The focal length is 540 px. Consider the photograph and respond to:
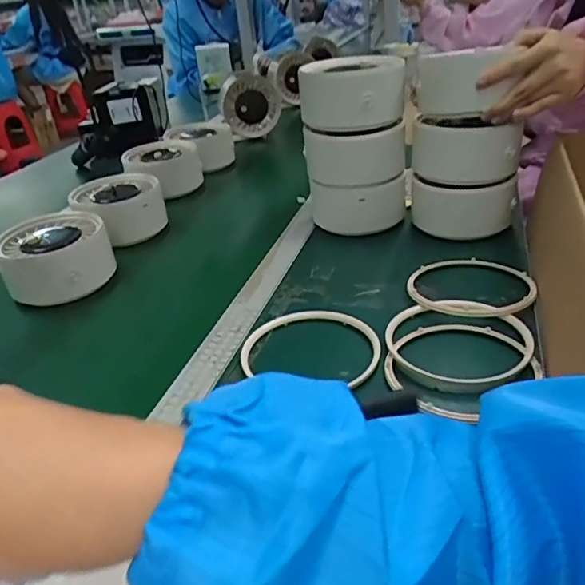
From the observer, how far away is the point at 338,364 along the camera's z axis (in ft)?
1.742

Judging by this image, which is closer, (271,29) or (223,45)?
(223,45)

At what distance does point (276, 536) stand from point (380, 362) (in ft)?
1.196

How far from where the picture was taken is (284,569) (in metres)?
0.157

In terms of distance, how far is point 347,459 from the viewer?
17.2 cm

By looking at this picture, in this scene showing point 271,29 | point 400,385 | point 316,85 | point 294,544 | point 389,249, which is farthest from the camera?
point 271,29

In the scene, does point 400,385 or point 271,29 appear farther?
point 271,29

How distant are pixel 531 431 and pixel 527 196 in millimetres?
876

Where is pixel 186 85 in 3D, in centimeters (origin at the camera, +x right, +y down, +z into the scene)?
(-42.9, -83.8, 218.0)

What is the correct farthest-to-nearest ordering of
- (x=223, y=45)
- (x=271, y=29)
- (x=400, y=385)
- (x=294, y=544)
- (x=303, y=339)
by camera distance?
(x=271, y=29) > (x=223, y=45) > (x=303, y=339) > (x=400, y=385) > (x=294, y=544)

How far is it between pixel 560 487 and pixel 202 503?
0.156 metres

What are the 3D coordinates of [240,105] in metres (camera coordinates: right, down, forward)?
(-0.122, -0.437, 1.252)

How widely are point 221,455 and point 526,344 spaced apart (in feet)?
1.384

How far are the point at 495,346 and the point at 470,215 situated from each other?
10.67 inches

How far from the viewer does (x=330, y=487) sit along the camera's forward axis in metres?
0.166

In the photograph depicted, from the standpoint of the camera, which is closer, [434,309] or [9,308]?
[434,309]

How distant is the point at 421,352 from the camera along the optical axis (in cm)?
51.3

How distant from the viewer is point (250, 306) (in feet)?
2.032

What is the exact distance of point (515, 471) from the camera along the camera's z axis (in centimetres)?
23.6

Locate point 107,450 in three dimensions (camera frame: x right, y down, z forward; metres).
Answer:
(-0.060, 0.051, 0.175)

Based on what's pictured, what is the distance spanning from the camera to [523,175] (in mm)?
975

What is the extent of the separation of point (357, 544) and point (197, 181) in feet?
3.023

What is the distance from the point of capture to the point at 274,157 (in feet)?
4.402
